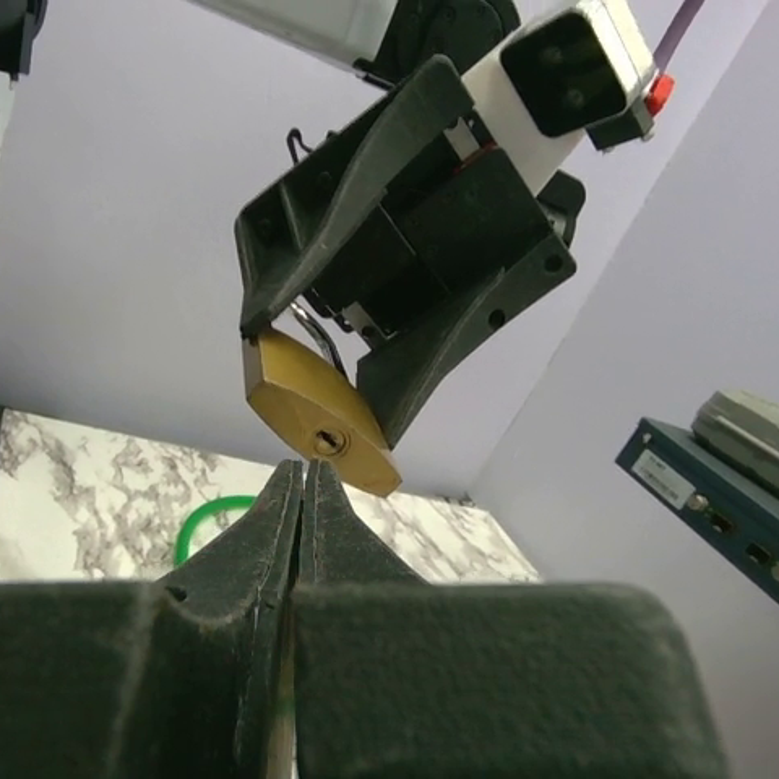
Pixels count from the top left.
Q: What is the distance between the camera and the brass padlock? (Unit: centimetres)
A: 18.0
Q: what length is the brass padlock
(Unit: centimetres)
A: 6.7
